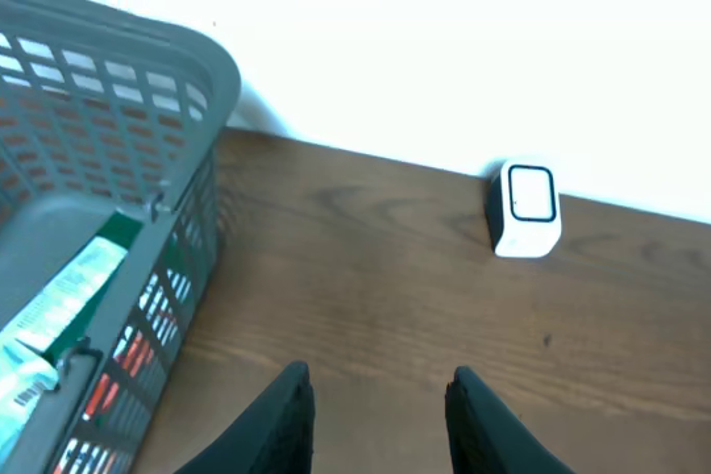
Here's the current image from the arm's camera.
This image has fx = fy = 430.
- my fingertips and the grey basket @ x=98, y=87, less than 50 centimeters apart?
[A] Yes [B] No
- A
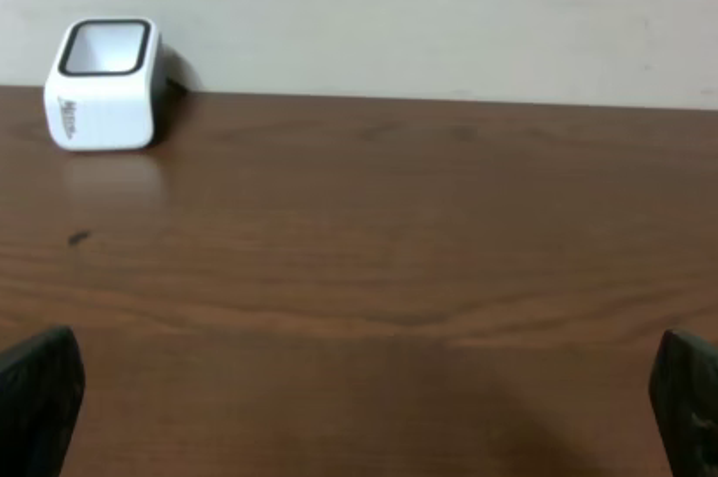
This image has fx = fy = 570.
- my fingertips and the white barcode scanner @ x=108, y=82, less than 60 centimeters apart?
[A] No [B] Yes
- B
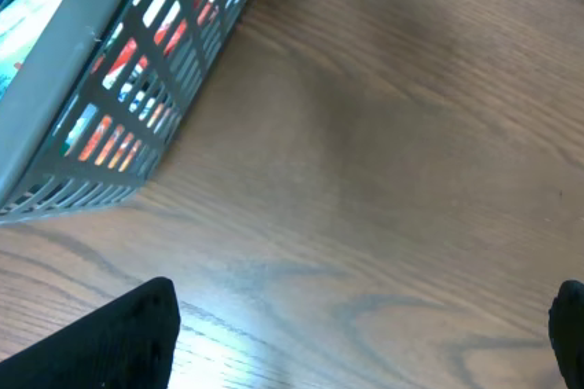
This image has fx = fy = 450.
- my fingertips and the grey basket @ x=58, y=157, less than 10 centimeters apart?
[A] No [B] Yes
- A
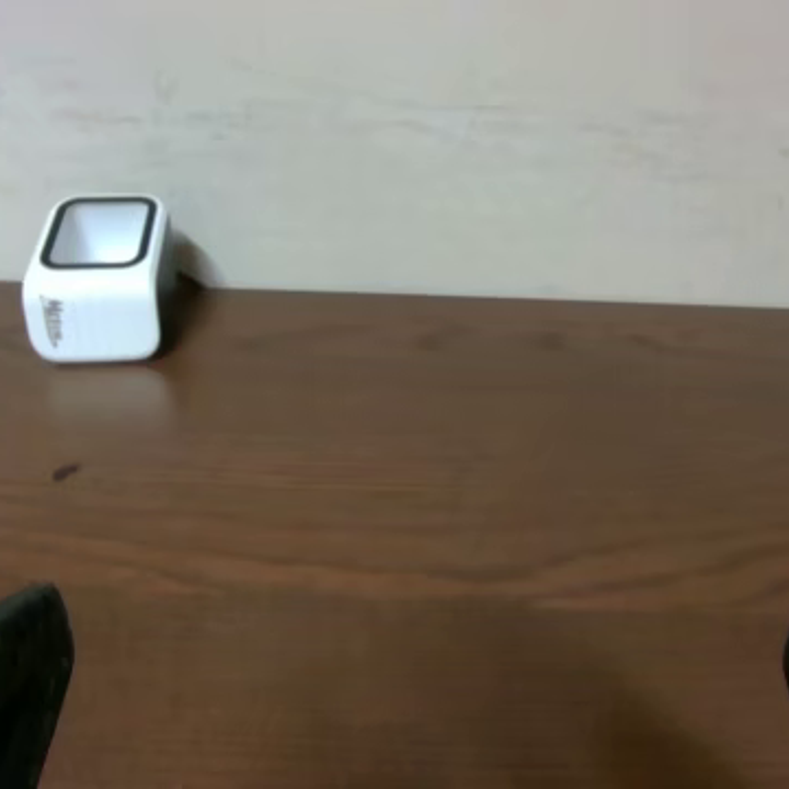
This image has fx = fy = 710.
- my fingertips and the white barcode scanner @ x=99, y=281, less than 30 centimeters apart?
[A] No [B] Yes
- A
